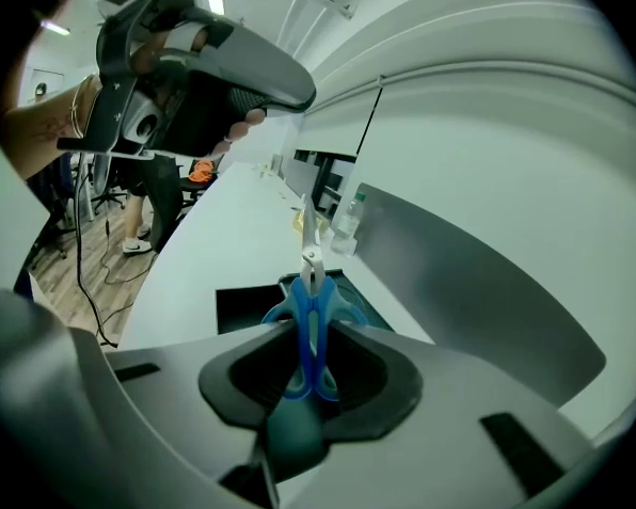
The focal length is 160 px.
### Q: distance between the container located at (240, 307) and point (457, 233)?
approx. 45.8 cm

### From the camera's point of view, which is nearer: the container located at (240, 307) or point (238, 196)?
the container located at (240, 307)

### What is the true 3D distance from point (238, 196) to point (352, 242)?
approx. 62.2 cm

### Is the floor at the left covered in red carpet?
No, the floor there has a light wood look.

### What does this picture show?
A wide-angle view from a gripper holding a pair of scissors over a long white table, with a hand holding a grey and black device at the upper left and people in the background.

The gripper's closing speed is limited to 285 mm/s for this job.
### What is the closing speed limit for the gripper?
The limit is 285 mm/s.

